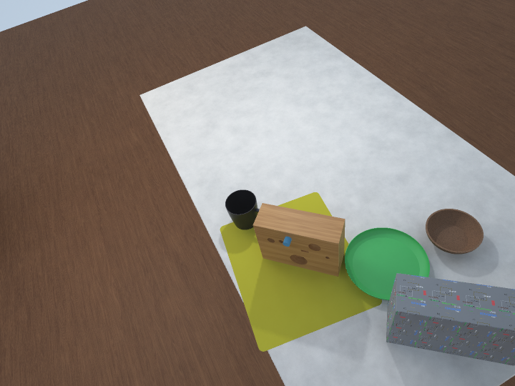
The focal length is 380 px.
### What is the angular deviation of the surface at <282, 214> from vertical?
~90 degrees

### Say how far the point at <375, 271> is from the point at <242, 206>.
~403mm

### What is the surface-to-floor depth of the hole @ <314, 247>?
~10mm

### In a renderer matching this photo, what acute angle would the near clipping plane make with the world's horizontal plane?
~40 degrees

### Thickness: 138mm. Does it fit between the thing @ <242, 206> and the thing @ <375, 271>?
yes

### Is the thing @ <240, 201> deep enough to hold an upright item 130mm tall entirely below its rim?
no

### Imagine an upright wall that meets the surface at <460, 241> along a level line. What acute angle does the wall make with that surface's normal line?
~0 degrees

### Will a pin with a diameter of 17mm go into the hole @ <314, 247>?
yes

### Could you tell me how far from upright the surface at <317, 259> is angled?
~0 degrees

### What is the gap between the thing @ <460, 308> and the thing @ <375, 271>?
~11mm

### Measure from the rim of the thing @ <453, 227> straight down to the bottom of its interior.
~35mm

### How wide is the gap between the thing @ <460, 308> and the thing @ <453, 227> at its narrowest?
~142mm

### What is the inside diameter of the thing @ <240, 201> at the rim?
~82mm

